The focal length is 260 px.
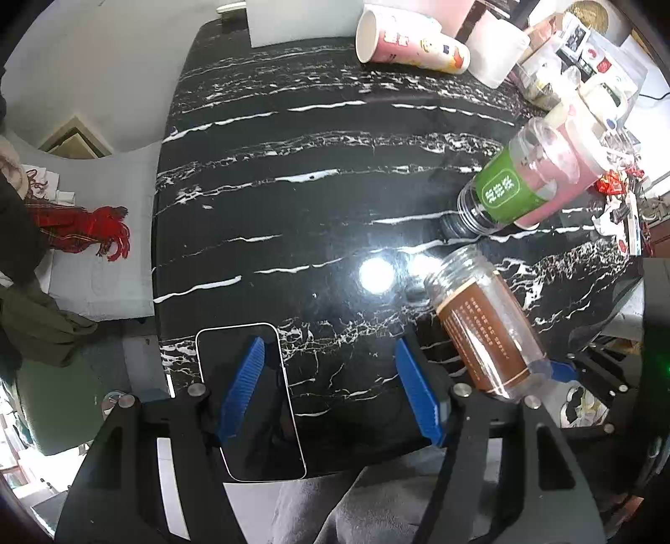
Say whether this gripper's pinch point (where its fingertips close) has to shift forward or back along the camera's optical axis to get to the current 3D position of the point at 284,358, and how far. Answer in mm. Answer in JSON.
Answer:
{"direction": "forward", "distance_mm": 72}

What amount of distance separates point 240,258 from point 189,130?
0.18 metres

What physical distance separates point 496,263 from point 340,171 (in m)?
0.19

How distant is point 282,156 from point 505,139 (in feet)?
1.06

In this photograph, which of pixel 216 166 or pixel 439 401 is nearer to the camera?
pixel 439 401

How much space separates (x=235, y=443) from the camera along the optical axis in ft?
0.58

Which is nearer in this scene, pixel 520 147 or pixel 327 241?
pixel 520 147

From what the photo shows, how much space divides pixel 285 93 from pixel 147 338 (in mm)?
1089

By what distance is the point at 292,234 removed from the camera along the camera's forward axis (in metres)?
0.23

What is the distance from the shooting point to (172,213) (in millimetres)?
221

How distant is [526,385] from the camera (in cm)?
12.2

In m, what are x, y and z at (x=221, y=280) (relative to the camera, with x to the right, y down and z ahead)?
(-0.096, 0.011, 0.212)

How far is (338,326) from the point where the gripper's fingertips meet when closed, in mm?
83

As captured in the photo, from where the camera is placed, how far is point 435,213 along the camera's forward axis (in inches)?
9.52

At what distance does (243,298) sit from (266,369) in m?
0.06

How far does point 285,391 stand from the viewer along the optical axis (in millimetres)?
194

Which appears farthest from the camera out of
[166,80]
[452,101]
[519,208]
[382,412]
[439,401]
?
[166,80]

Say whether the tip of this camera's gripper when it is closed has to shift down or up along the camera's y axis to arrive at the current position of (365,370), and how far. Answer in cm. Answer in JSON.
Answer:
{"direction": "down", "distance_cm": 5.3}

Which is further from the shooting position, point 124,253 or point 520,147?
point 124,253

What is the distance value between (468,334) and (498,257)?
12.8 centimetres

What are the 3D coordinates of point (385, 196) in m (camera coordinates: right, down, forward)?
(0.053, -0.070, 0.241)

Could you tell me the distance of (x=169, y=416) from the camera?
0.06 m

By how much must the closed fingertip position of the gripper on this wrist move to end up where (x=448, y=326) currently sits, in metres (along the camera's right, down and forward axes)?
(0.089, 0.010, 0.047)

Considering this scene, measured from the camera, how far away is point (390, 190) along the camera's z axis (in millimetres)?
243

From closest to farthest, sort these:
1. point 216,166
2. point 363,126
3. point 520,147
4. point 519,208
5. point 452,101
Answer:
point 520,147
point 519,208
point 216,166
point 363,126
point 452,101

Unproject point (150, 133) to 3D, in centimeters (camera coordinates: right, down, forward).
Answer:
(-58.3, -43.8, 59.7)

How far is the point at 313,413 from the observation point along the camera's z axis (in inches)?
7.64
